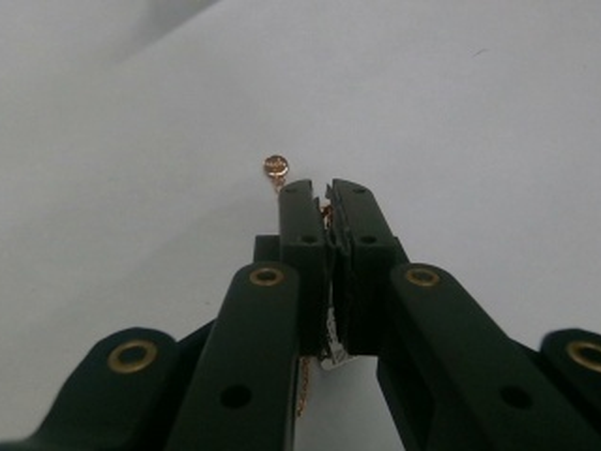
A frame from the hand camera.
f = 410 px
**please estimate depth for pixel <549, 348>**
Somewhere near 0.061 metres.

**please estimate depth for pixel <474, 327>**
Somewhere near 0.063 metres.

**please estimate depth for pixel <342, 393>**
Somewhere near 0.104 metres.

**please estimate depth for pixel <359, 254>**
Somewhere near 0.082 metres.

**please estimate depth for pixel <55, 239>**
Somewhere near 0.105 metres.

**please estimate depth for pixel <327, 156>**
Somewhere near 0.126 metres.

